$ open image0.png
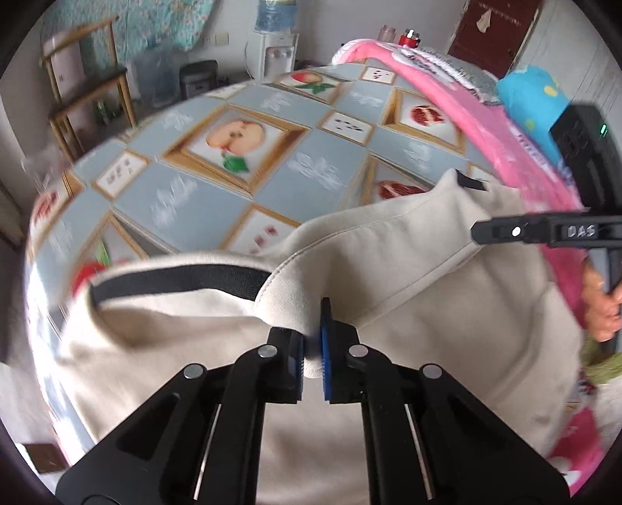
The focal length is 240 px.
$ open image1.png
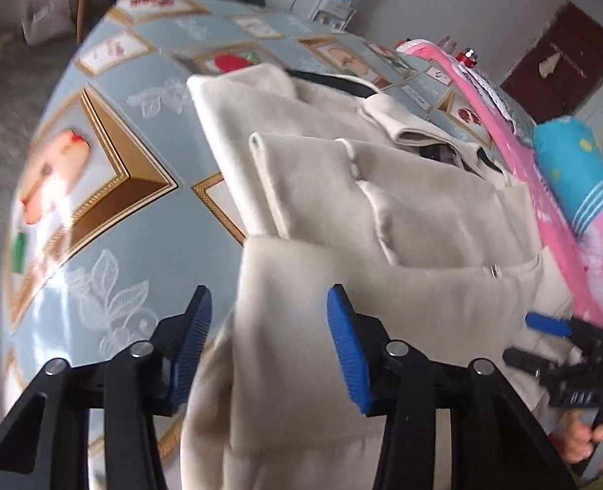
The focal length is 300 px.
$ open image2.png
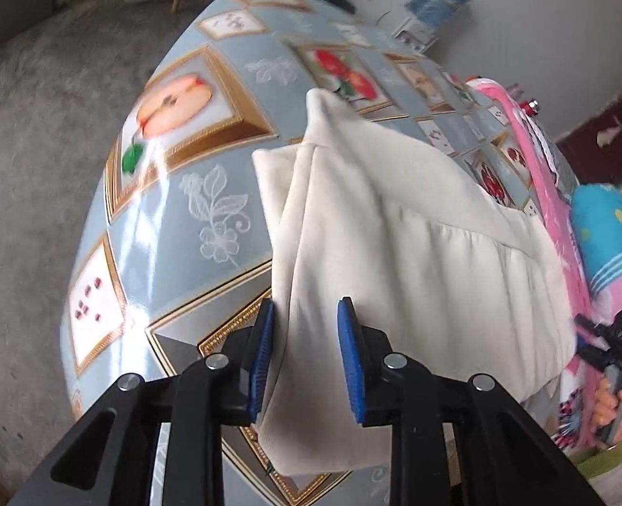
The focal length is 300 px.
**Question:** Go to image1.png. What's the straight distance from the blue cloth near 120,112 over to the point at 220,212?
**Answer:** 10.2 cm

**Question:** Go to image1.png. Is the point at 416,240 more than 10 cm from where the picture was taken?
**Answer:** Yes

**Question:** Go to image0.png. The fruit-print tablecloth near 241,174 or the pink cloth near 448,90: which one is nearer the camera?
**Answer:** The fruit-print tablecloth

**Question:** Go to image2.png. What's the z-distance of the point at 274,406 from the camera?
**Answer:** 11.2 cm

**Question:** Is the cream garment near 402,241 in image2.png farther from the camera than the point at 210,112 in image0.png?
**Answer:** No

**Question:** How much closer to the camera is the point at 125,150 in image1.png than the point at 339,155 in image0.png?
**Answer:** 10.3 cm

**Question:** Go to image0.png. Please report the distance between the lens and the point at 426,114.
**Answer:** 31.4 cm

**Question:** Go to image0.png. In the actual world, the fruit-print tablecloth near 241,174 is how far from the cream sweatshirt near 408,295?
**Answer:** 18.0 cm

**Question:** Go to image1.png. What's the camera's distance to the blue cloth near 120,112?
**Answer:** 16.1 cm

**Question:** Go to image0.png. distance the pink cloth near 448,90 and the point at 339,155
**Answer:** 39.2 cm

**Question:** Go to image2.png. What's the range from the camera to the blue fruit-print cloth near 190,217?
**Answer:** 15.3 cm

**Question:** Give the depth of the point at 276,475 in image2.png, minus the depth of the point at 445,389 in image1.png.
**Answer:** 5.2 cm

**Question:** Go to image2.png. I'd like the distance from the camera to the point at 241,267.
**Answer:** 15.5 cm

